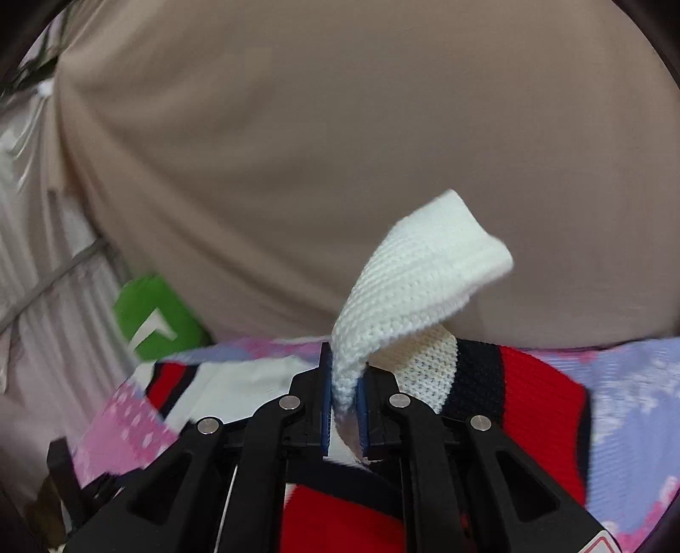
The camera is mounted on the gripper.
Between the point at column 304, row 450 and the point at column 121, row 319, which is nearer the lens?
point at column 304, row 450
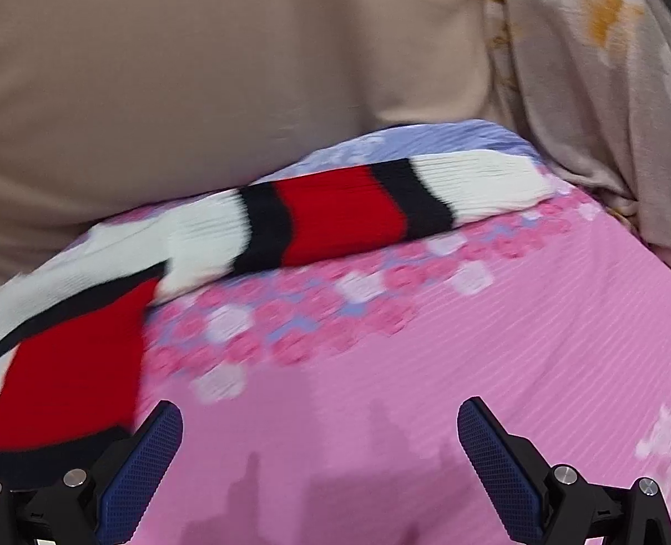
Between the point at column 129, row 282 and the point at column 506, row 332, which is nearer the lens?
point at column 506, row 332
